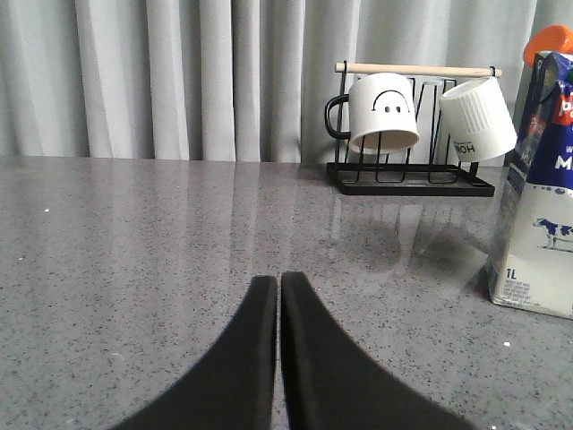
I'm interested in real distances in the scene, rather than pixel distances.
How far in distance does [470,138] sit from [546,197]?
29.4 centimetres

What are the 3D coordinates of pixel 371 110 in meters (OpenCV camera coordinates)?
(0.111, -0.111, 0.580)

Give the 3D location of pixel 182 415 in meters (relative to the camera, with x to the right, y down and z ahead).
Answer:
(-0.014, 0.030, 0.061)

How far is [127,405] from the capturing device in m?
0.253

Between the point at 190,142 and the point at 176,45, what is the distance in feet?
0.546

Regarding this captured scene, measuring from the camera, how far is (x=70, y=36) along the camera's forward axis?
70.4 cm

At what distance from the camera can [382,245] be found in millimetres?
475

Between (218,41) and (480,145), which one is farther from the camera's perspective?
(218,41)

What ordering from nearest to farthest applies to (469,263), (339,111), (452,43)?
(469,263) < (339,111) < (452,43)

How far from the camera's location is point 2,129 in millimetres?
735

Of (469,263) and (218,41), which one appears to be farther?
(218,41)

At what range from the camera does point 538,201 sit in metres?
0.333

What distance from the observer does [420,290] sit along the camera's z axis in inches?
15.33

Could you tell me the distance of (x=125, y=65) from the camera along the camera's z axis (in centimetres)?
72.7

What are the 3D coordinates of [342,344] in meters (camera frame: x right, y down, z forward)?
(0.010, 0.027, 0.079)

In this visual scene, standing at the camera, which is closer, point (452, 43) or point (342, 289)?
point (342, 289)

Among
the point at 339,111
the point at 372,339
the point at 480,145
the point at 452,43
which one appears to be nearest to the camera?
the point at 372,339

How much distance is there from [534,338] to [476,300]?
5.5cm

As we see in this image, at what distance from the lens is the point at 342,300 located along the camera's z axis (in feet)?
1.202

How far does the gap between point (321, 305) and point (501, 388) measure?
24.6cm

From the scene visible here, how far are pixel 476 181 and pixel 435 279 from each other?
34.5cm

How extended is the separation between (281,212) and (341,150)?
256 mm

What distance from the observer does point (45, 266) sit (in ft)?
1.301
